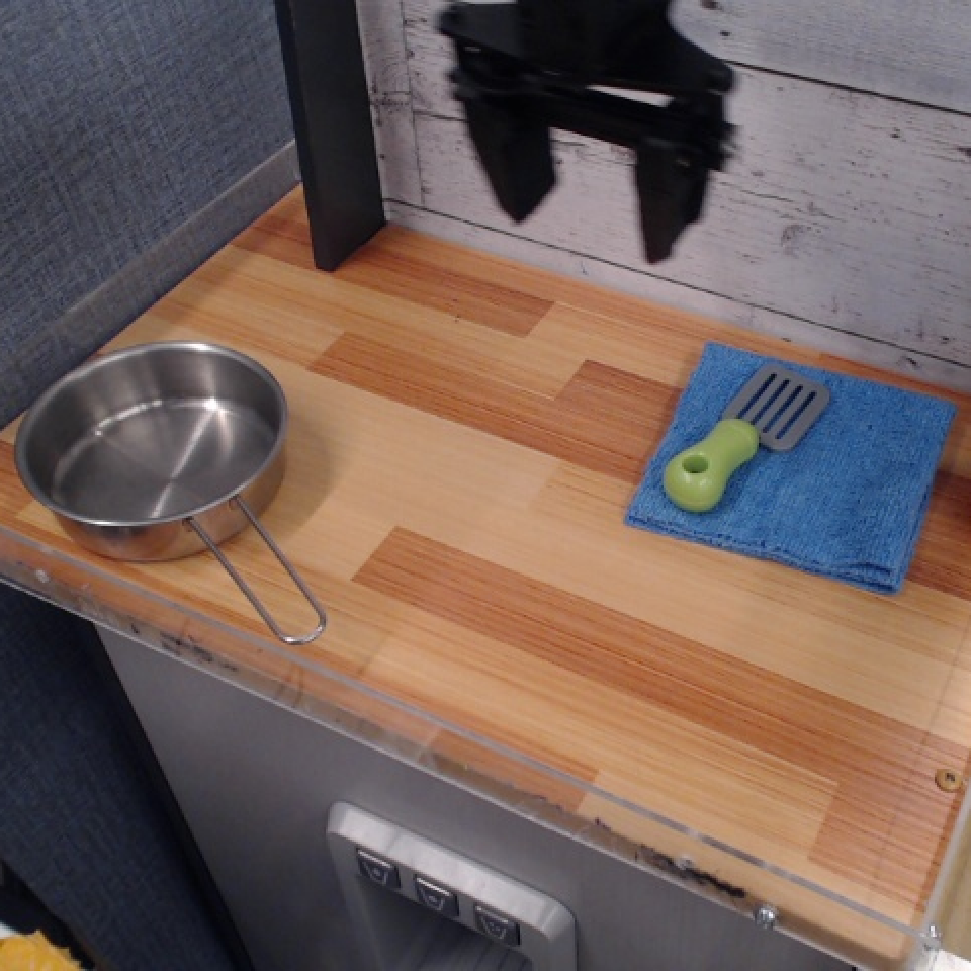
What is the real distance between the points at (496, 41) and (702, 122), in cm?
7.0
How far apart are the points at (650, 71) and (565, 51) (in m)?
0.03
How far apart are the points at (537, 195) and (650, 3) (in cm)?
8.3
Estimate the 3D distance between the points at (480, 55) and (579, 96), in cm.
3.6
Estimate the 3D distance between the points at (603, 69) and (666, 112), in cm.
2.2
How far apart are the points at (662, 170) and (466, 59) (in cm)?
8.0
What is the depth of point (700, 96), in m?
0.35
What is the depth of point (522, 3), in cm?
35.1
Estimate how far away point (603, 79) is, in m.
0.36
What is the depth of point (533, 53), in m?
0.36
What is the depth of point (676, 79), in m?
0.35
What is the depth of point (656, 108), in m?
0.37
